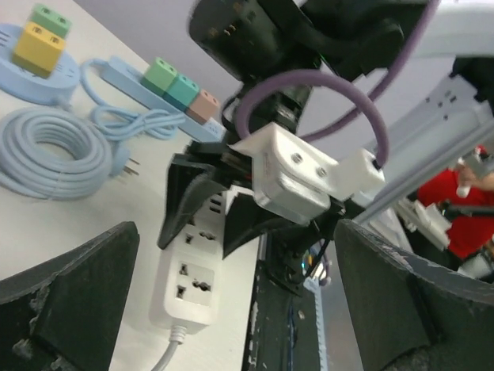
Prompt: What are the components, in cm, of the vector that starts at the fingertips and ends at the teal plug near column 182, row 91? Use camera axes x right, y down, z forward.
Response: (-9.1, -16.5, 39.7)

Prompt: If the gripper had to move its fingertip point to the white power strip, what x, y, z displacement in cm along the camera axes (x right, y down, z forward) would that be?
Response: (-4.2, 6.7, 12.9)

